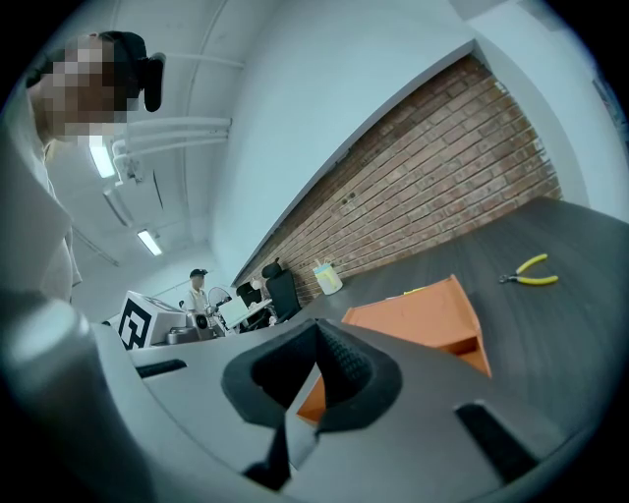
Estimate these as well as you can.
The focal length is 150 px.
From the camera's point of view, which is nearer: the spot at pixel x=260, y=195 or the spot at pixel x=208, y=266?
The spot at pixel x=260, y=195.
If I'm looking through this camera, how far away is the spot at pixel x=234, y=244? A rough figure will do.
2.3m.
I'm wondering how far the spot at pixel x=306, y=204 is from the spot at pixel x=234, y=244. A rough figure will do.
1.7m.
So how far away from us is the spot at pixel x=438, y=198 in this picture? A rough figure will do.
0.6m.
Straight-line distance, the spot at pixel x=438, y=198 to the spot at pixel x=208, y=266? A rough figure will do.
5.0m.
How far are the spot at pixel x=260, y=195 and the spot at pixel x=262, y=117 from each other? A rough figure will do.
0.7m.
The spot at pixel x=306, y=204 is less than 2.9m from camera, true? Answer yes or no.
Yes.
